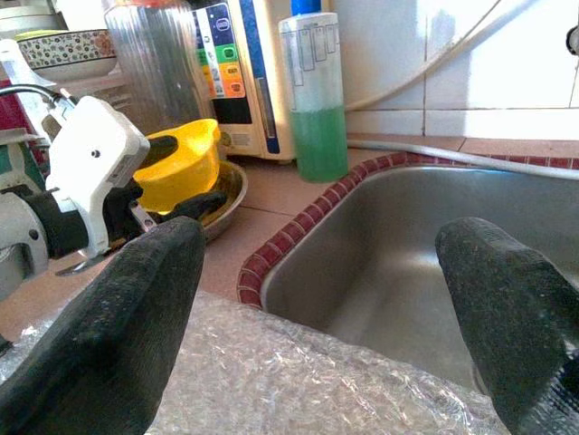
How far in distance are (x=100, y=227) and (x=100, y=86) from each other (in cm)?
26.3

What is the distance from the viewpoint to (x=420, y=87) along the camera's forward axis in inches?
19.73

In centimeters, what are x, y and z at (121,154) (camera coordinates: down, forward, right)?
(-3.5, 21.9, -10.2)

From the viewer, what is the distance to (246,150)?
479mm

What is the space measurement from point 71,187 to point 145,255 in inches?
7.59

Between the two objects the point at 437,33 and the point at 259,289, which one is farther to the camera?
the point at 437,33

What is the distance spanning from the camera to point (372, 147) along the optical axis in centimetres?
50.4

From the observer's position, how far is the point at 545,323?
60 mm

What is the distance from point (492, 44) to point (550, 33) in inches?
2.21

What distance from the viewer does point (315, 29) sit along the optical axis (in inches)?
14.10

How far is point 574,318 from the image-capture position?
0.059 m

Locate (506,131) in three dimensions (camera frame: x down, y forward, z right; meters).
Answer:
(-0.103, 0.467, 0.279)

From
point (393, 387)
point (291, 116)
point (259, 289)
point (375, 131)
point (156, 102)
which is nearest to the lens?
point (393, 387)

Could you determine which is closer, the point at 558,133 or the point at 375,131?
the point at 558,133

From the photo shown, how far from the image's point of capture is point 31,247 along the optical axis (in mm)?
217

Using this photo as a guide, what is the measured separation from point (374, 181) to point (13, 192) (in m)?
0.363

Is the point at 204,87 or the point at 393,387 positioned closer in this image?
the point at 393,387

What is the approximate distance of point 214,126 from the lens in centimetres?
38.2

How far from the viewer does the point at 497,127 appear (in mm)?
471

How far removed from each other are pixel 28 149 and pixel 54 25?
34.2 centimetres

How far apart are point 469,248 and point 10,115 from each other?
61.2 cm

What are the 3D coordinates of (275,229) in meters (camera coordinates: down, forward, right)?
(0.017, 0.346, -0.014)

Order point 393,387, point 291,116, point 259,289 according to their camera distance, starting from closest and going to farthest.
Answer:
point 393,387
point 259,289
point 291,116
